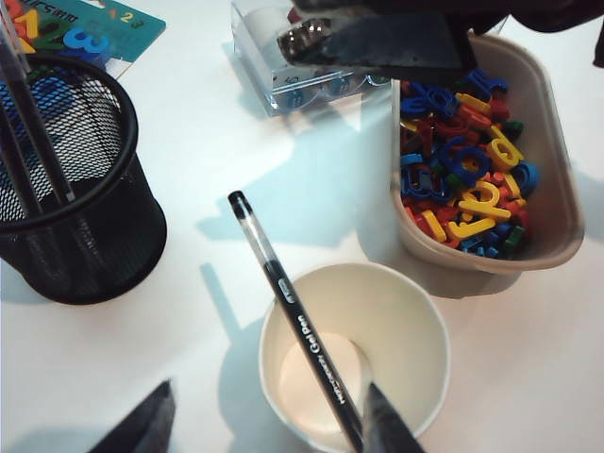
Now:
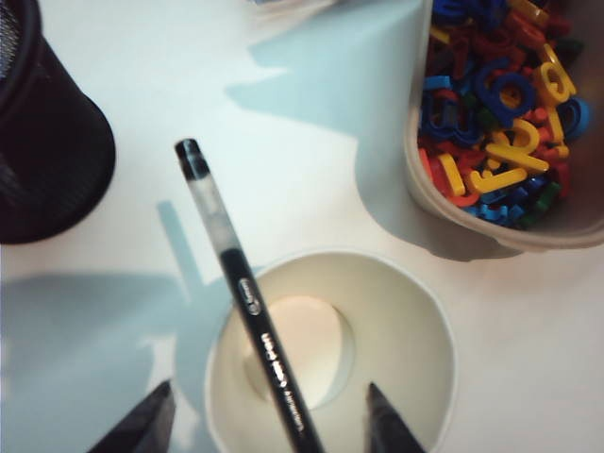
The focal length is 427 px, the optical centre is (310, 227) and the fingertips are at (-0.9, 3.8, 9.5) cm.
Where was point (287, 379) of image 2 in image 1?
[319, 347]
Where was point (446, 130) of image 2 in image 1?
[424, 192]
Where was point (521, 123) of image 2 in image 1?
[483, 183]
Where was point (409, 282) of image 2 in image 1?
[405, 284]
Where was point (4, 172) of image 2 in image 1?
[89, 240]
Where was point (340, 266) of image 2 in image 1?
[351, 284]
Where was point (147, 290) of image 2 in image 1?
[193, 333]
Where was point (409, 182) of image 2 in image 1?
[401, 234]
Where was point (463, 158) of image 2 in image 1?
[441, 211]
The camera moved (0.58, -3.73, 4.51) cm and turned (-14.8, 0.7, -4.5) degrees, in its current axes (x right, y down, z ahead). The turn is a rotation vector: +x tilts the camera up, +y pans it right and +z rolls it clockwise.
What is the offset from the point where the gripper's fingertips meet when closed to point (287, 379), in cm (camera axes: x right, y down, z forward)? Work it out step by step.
Match in image 1: (319, 347)
Lens distortion: small
Corrected for the turn = (319, 347) rotated by (14.8, -0.7, 4.5) degrees = (309, 234)
Shift in y = 234 - 379 = -145 px
Pixels from centre = 234 - 227 = 7 px
Depth = (focal length * move down - pixels from centre * move ahead) / shift = (427 * (-3.73) - 7 * 4.51) / (-145) = (-1592.71 - 31.57) / (-145) = -1624.28 / (-145) = 11.2 cm
Right of the camera = (x - centre x) * depth / focal length = (287 - 310) * 11.2 / 427 = -0.6 cm
Down from the camera = (y - centre y) * depth / focal length = (379 - 227) * 11.2 / 427 = 4.0 cm
Offset = (right, down, depth) - fingertips = (-0.6, 4.0, 11.2) - (-0.9, 3.8, 9.5) = (0.3, 0.2, 1.7) cm
If I closed now, would that point be between the fingertips? maybe
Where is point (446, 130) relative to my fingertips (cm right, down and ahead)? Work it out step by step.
Match in image 1: (424, 192)
Lens distortion: small
Corrected for the turn = (424, 192) rotated by (14.8, -0.7, 4.5) degrees = (431, 86)
Shift in y = 86 - 130 = -44 px
Pixels from centre = 86 - 227 = -141 px
Depth = (focal length * move down - pixels from centre * move ahead) / shift = (427 * (-3.73) - (-141) * 4.51) / (-44) = (-1592.71 - (-635.91)) / (-44) = -956.8 / (-44) = 21.7 cm
Right of the camera = (x - centre x) * depth / focal length = (446 - 310) * 21.7 / 427 = 6.9 cm
Down from the camera = (y - centre y) * depth / focal length = (130 - 227) * 21.7 / 427 = -4.9 cm
Offset = (right, down, depth) - fingertips = (6.9, -4.9, 21.7) - (-0.9, 3.8, 9.5) = (7.8, -8.7, 12.2) cm
If I closed now, would that point be between the fingertips? no
